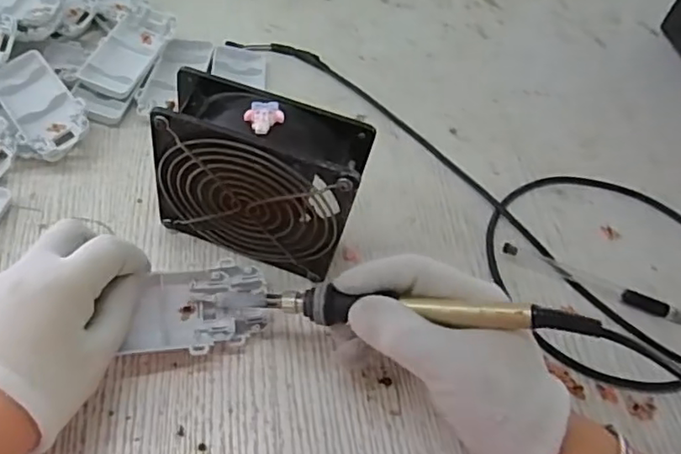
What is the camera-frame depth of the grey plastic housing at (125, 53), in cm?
49.9
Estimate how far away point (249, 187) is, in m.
0.344
